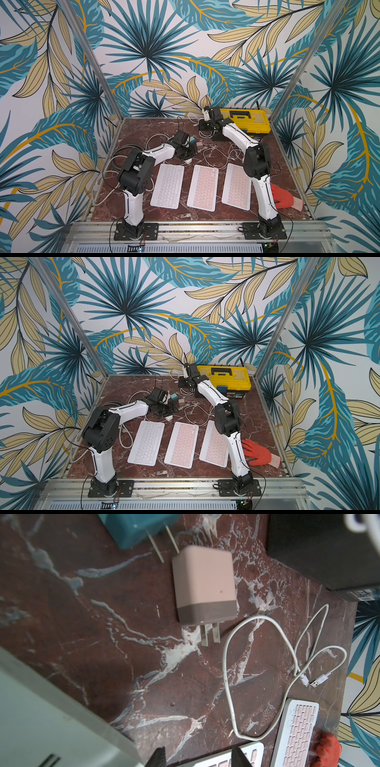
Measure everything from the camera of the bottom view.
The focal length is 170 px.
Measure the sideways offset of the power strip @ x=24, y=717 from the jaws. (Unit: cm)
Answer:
left: 6.9
